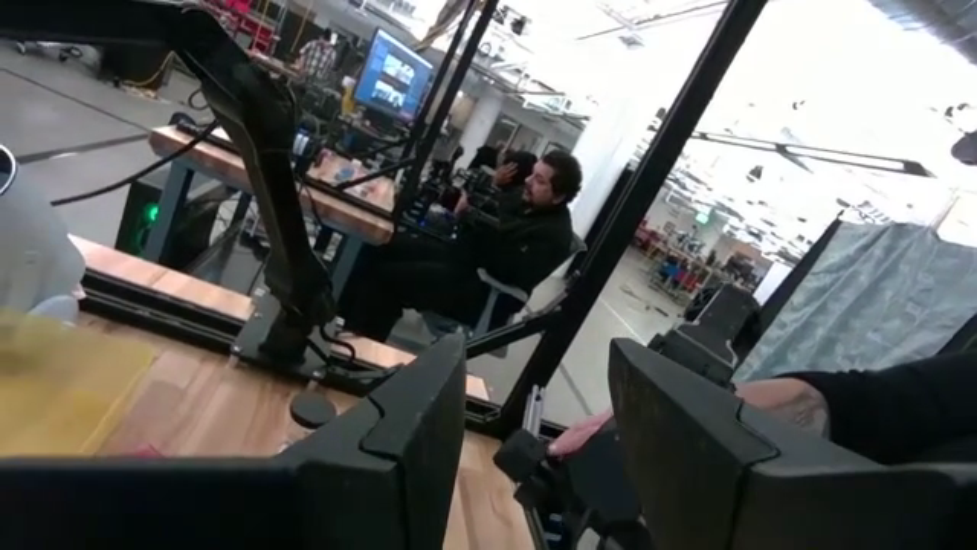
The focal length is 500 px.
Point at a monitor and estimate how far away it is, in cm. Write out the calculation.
Pixel: (394, 75)
Opposite edges: (381, 111), (407, 45)
Size in the image = sqrt((407 - 381)^2 + (111 - 45)^2) = 71 px
True size: about 42.1 cm
Depth = focal length * true size / size in the image = 500 * 42.1 / 71 = 296.5 cm
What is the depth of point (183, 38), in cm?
39.6
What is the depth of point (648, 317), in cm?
490.5
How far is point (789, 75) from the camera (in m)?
3.69
